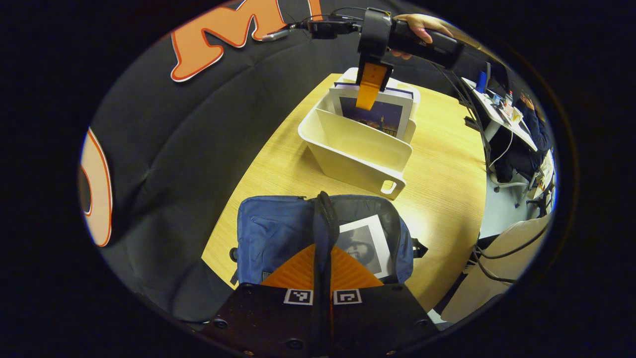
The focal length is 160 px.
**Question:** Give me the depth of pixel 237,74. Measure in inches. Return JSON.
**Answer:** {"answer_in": 9.9}

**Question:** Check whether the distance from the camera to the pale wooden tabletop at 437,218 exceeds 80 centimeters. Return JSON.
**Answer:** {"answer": false}

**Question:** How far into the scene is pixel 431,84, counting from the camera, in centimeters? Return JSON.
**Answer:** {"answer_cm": 47.4}

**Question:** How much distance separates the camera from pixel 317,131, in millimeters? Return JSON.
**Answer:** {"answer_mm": 327}

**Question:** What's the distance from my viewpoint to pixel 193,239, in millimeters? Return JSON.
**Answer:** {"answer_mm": 358}

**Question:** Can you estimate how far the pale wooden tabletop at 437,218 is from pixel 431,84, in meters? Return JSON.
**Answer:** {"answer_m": 0.706}

